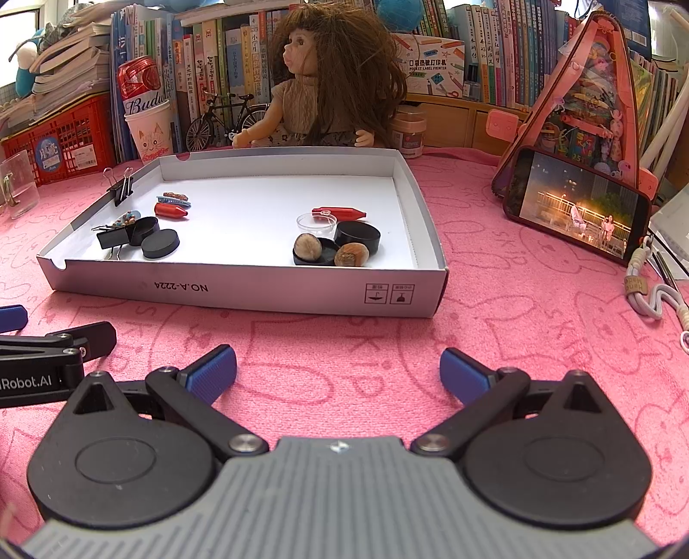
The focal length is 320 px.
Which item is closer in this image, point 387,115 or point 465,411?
point 465,411

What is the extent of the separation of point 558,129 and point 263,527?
1.255 feet

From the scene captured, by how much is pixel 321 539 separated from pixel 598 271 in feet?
1.015

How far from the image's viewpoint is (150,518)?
0.032 meters

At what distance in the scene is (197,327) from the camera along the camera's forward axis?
174mm

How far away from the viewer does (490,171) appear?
412 millimetres

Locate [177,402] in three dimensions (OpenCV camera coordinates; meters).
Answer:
(-0.040, 0.032, 0.067)

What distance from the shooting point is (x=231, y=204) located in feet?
0.977

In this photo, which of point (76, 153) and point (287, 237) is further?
point (76, 153)

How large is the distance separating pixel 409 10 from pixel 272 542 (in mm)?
537

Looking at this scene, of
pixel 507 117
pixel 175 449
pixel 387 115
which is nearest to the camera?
pixel 175 449

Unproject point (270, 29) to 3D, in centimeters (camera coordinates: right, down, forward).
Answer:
(-11.1, -38.9, 39.2)

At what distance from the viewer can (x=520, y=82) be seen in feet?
1.362

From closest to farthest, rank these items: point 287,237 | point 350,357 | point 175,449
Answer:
point 175,449, point 350,357, point 287,237

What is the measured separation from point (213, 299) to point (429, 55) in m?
0.455

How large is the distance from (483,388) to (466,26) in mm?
527

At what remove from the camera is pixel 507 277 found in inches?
8.56

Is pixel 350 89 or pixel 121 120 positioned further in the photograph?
pixel 121 120

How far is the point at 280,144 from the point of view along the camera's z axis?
416 mm

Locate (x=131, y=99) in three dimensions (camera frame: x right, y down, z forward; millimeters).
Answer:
(-313, -262, 353)

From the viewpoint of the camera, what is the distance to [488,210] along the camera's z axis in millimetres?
310

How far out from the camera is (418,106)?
429mm

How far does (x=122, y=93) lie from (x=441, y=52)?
48.8 cm
